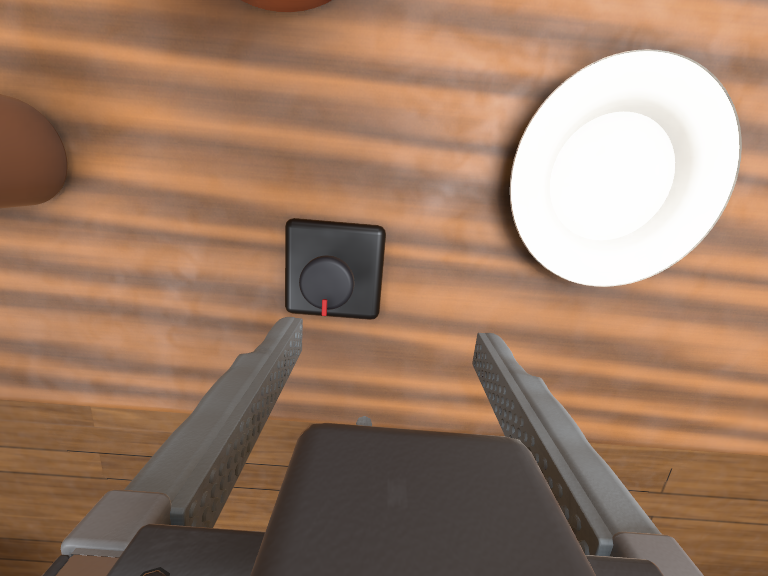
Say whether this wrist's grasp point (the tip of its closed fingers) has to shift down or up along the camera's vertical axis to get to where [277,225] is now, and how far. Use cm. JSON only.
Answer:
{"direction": "up", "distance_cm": 8.1}

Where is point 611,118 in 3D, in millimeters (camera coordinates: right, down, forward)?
(183, -136, 284)

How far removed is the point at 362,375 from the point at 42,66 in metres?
0.371

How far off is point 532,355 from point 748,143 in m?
0.250

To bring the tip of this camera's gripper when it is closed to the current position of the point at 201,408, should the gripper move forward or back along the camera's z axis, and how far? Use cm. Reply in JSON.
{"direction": "back", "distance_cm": 7.0}

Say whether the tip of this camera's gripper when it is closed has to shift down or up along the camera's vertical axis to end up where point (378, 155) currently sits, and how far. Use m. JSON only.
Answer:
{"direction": "up", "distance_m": 0.137}

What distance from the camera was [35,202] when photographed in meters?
0.296

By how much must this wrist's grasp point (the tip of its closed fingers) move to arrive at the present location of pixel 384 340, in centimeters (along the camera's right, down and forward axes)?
(-0.2, 2.6, 18.0)

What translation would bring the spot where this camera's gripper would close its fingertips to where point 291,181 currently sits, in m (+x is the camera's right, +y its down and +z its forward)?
(-0.082, -0.117, 0.137)

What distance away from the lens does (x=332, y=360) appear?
354 mm

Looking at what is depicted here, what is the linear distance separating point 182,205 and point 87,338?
17.2 centimetres

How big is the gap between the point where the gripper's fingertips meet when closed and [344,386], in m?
0.214

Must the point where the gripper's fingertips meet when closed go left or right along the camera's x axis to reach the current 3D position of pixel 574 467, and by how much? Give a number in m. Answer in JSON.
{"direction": "right", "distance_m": 0.044}

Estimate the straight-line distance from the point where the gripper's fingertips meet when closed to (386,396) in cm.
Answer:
21.7

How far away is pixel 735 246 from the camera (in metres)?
0.318

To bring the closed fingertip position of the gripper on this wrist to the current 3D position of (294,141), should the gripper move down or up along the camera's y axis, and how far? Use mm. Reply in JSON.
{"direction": "up", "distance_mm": 147}

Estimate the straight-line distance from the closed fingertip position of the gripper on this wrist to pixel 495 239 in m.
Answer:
0.192

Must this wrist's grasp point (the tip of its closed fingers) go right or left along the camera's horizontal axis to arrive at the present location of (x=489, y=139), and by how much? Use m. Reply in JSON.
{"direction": "right", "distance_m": 0.085}

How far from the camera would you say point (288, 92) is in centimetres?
28.4

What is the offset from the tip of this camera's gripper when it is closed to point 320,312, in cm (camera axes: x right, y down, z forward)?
(-6.2, -0.2, 16.3)
